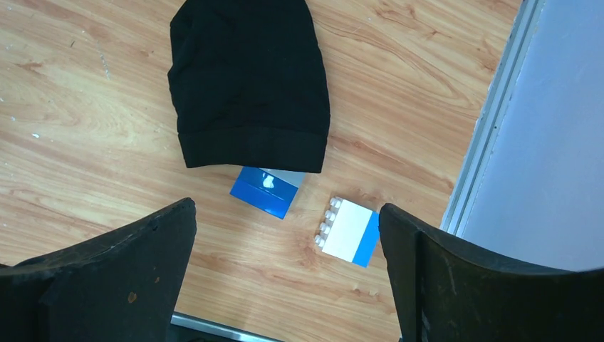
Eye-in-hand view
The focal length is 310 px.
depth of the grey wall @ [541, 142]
38.3 cm.
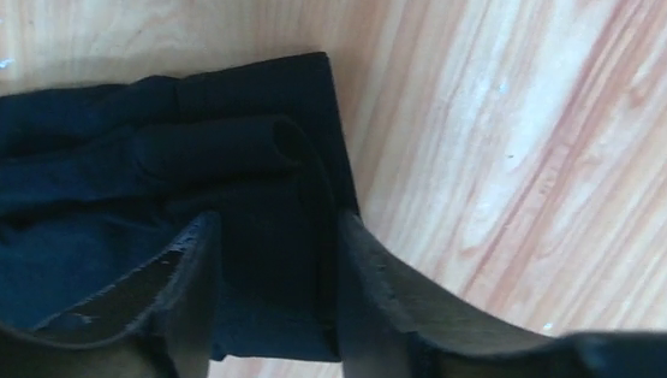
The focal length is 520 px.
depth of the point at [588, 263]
16.3 cm.
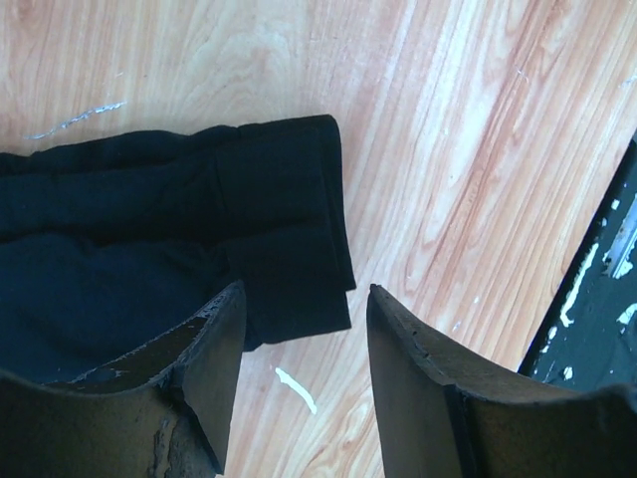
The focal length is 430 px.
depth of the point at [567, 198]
20.4 cm.
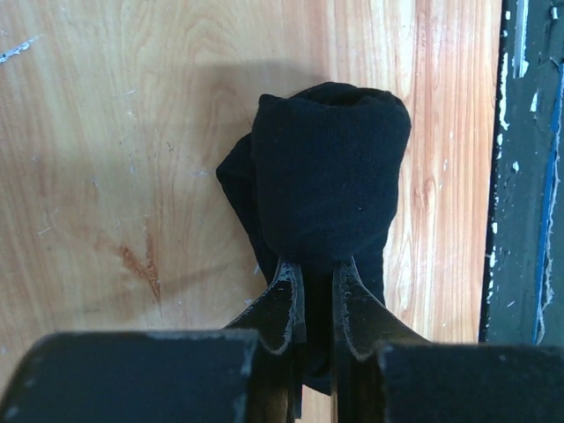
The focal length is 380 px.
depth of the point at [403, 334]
7.3 cm.
